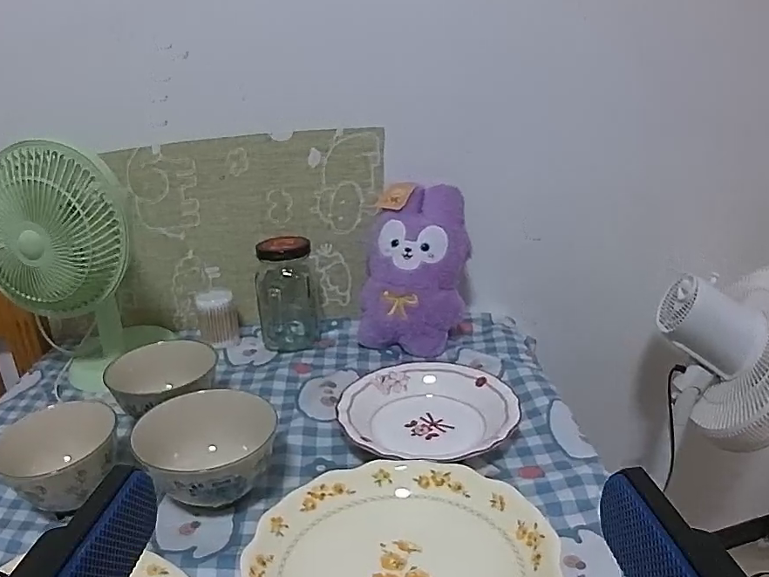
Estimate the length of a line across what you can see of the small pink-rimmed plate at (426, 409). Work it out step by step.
True size ~ 17.7 cm
Edge pixels: (336, 411), (520, 411)
Size in the image = 520 - 336 = 184 px
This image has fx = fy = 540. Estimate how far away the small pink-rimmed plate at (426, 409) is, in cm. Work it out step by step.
Depth = focal length * true size / size in the image = 540 * 17.7 / 184 = 51.9 cm
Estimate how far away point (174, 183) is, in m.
0.709
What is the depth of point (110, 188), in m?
0.512
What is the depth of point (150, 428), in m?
0.436
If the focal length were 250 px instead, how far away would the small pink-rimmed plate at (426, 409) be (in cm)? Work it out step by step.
Depth = focal length * true size / size in the image = 250 * 17.7 / 184 = 24.0 cm
